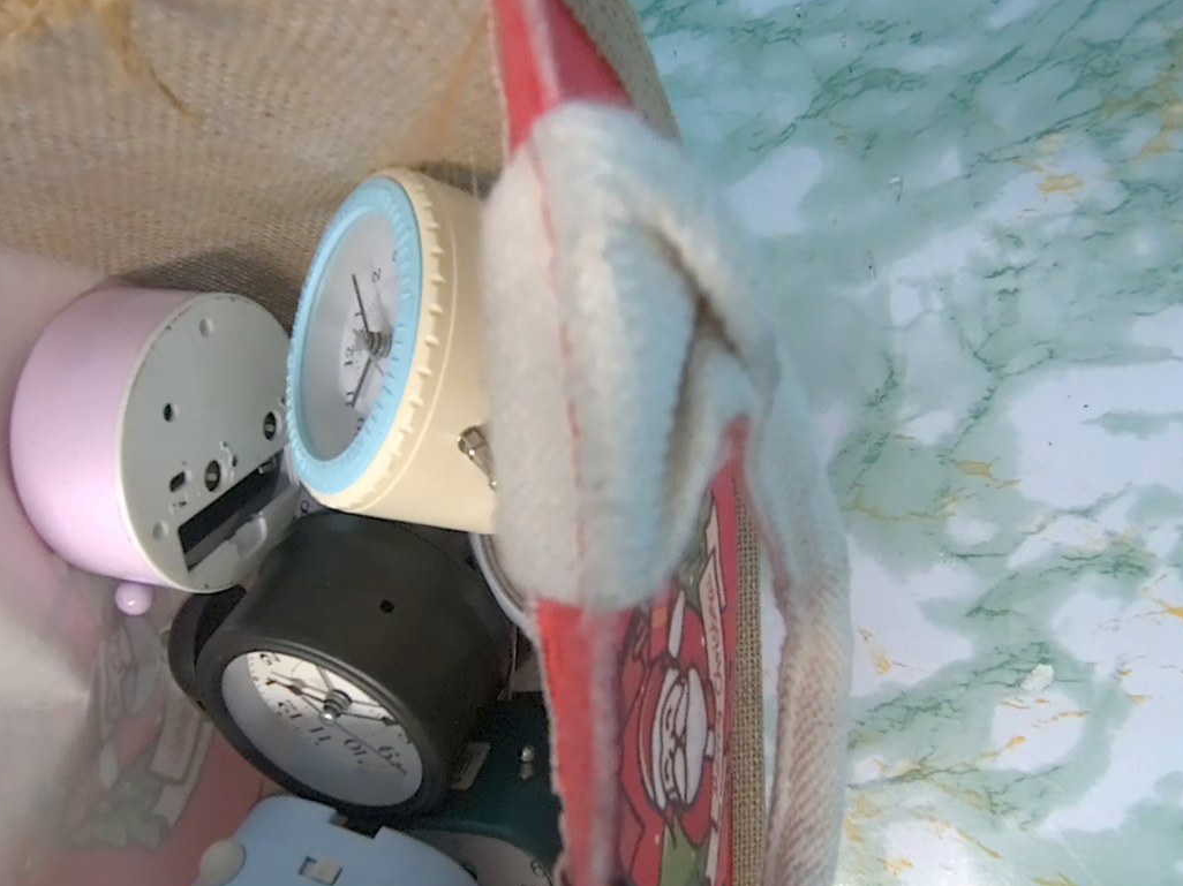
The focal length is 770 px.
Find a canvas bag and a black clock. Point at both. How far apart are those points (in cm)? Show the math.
Canvas bag: at (95, 42), depth ~ 10.3 cm
Black clock: at (341, 666), depth ~ 21.3 cm
Offset across the image ~ 10.0 cm
Depth offset = 21.3 - 10.3 = 11.0 cm
Straight-line distance = sqrt(offset across the image**2 + depth offset**2) = sqrt(10.0**2 + 11.0**2) = 14.9 cm
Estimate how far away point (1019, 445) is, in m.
0.269
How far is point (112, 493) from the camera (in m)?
0.181
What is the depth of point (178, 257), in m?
0.202
